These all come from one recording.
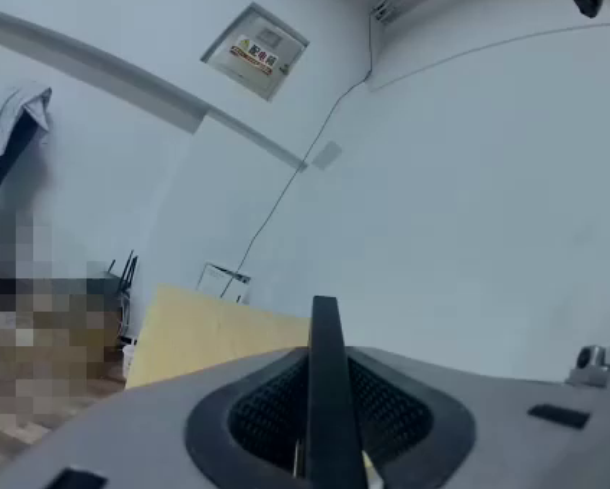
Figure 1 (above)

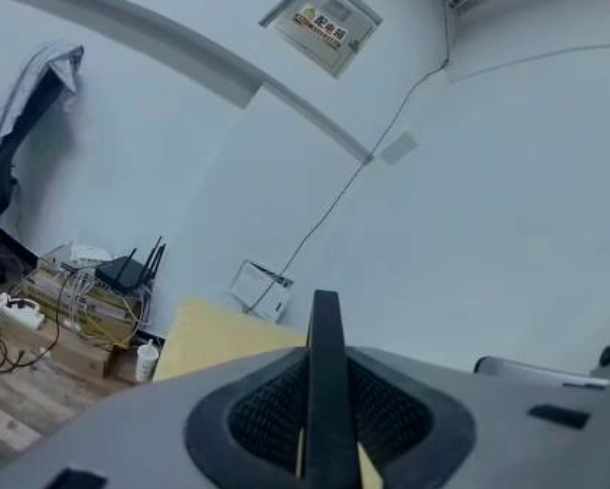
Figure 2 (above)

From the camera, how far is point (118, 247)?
89.8 cm
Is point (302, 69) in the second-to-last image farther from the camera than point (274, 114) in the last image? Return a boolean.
true
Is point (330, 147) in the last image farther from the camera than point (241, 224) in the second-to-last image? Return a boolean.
false
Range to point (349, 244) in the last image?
105.0 cm
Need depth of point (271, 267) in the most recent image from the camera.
108.5 cm
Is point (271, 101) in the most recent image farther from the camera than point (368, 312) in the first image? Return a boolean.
true
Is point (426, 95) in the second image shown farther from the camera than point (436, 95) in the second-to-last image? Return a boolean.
true
